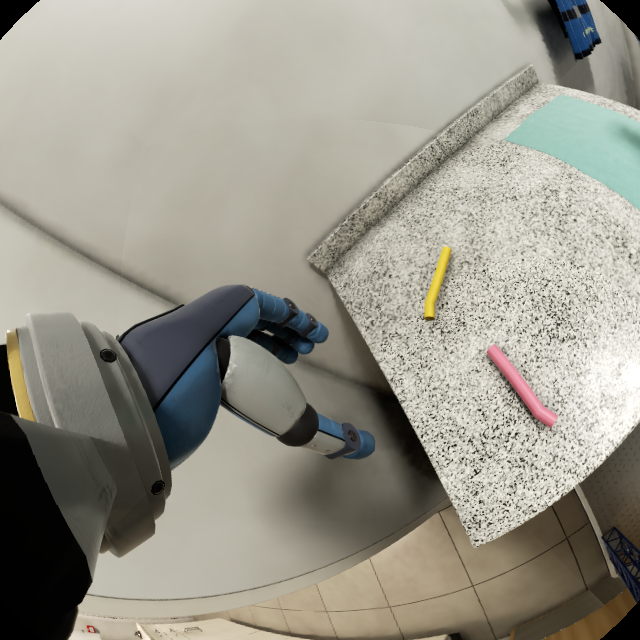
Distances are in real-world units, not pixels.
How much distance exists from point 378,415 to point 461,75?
1.072 m

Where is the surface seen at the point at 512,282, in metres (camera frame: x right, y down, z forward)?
(0.262, -0.051, 0.278)

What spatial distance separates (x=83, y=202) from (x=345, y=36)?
1.834 feet

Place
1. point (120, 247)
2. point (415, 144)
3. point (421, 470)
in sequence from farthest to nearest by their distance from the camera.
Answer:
point (421, 470) > point (415, 144) > point (120, 247)

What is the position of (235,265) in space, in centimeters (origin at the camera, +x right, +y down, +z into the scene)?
(-17.5, -11.3, 50.3)

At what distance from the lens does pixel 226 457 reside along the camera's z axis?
0.357 m

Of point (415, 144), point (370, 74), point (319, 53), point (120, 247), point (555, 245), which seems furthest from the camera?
point (415, 144)

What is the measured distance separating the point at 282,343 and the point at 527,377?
27.7 cm

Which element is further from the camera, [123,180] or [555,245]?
[123,180]

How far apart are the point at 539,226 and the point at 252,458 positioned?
1.971ft

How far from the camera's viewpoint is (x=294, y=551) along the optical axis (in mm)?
293

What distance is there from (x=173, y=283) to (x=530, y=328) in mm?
624

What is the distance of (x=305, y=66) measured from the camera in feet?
0.914

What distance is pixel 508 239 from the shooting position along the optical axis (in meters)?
0.300

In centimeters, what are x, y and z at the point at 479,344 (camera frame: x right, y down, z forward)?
(20.5, 3.2, 28.5)

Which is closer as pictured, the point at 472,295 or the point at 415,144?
the point at 472,295

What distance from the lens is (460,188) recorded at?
1.301ft

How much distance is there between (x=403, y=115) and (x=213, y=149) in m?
0.365

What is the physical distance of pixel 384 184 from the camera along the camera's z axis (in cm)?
46.2

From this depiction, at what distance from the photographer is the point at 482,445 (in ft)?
0.758

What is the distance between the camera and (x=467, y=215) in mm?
367

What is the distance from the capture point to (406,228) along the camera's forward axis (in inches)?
17.94

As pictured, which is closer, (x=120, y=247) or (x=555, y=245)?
(x=555, y=245)
